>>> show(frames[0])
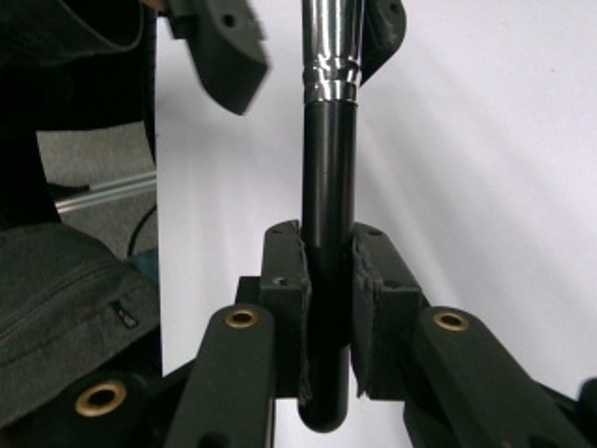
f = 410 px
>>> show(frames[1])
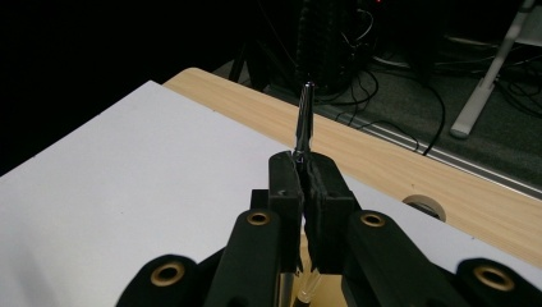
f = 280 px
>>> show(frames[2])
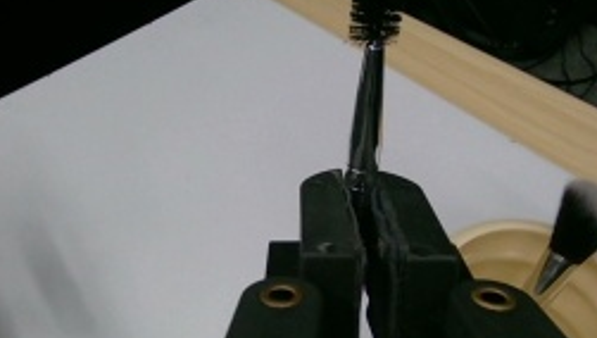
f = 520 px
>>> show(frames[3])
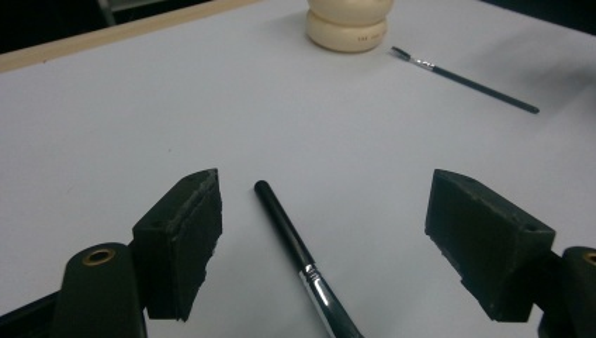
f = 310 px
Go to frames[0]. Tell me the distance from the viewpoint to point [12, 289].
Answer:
27.2 centimeters
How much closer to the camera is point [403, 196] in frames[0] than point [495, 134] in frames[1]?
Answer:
88.7 centimeters
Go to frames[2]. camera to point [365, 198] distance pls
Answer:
10.0 centimeters
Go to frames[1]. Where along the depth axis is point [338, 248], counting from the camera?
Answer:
7.7 centimeters
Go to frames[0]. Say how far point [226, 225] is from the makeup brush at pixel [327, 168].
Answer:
16.2 centimeters
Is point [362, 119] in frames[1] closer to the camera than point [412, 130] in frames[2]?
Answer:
no
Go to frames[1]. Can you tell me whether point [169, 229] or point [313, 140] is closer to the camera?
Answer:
point [169, 229]
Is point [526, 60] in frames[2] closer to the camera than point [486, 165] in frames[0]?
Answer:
no
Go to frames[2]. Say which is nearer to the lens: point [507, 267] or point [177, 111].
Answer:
point [507, 267]
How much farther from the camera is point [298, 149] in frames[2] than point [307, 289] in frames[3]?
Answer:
25.1 centimeters
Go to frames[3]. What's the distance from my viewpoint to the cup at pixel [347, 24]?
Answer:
34.1 centimeters
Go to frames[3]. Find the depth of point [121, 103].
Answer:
28.7 centimeters
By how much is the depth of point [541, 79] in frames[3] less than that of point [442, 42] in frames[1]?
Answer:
117.8 centimeters
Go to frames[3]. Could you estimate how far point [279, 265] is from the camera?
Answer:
19.0 centimeters
